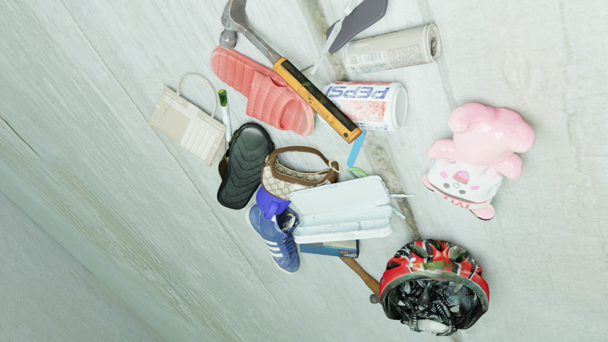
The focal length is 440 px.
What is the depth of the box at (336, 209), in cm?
89.0
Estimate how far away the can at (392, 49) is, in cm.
64.6
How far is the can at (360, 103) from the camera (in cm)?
72.6
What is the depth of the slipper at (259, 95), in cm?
81.5
